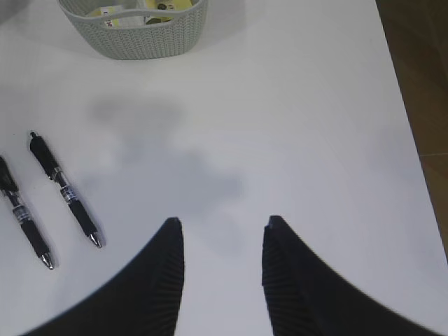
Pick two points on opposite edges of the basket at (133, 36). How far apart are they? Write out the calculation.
True span ≈ 13.1 cm
Edges: (76, 30), (202, 30)
Span in pixels = 202 − 76 = 126 px
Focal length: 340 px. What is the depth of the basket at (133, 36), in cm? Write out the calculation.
Distance from the camera = focal length × true span / span in pixels = 340 × 13.1 / 126 = 35.3 cm
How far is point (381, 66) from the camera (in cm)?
42.7
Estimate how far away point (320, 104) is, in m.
0.408
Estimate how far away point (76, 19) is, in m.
0.327
